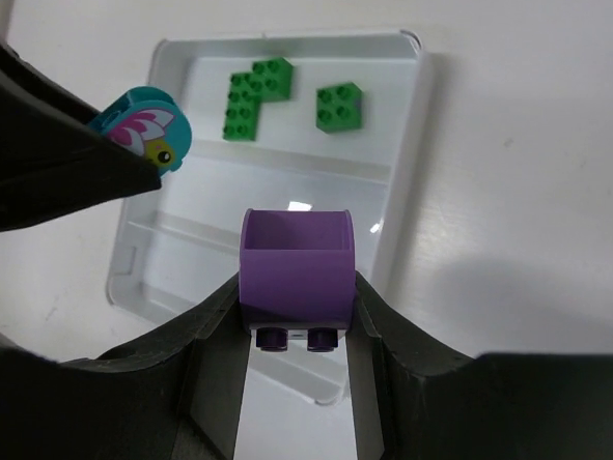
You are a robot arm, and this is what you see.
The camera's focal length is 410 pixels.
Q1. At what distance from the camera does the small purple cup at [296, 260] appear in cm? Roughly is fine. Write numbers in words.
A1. twelve centimetres

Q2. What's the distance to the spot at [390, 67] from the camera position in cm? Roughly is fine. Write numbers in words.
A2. thirty-two centimetres

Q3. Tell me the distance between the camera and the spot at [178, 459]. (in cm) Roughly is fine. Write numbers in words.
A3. seven centimetres

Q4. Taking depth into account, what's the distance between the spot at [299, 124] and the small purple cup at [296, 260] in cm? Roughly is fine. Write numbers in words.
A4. twenty-six centimetres

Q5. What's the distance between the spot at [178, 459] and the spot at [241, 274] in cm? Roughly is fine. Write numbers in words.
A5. five centimetres

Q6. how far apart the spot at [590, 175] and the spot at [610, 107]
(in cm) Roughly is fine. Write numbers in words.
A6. four centimetres

